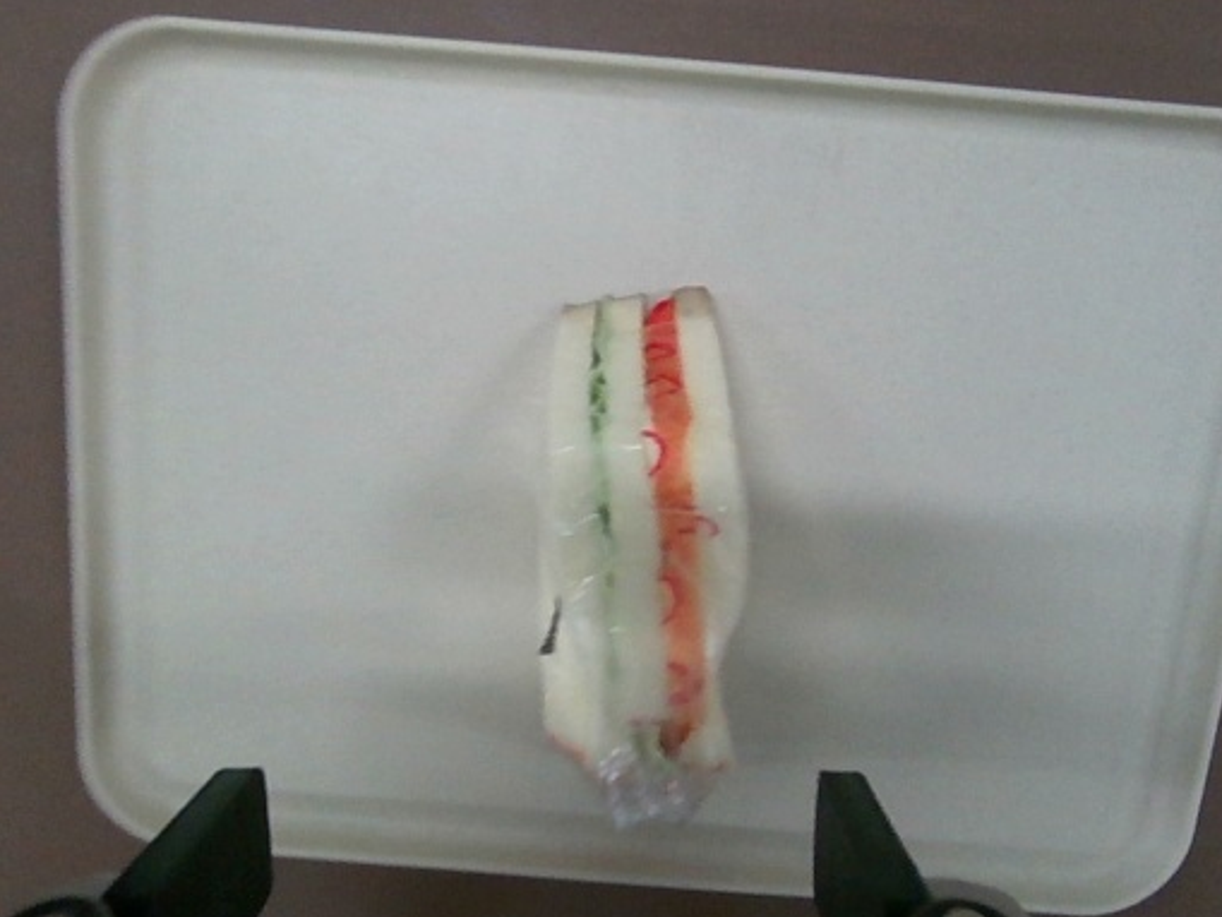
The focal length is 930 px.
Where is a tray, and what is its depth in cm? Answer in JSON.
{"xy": [1014, 310], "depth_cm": 28.9}
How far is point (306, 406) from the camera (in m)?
0.29
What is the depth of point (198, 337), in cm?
28.9
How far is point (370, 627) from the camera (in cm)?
30.7
